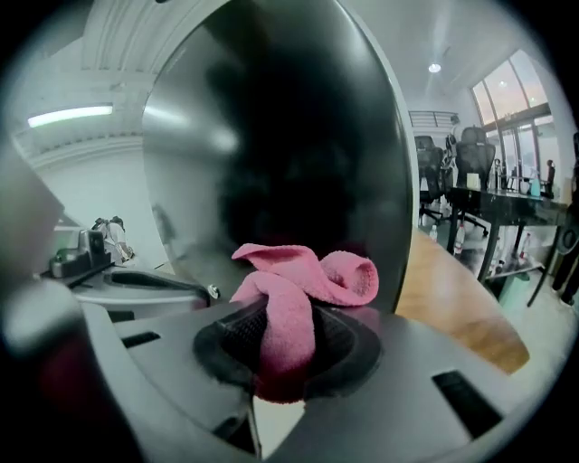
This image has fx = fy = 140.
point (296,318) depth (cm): 8
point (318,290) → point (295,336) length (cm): 4
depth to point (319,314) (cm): 9
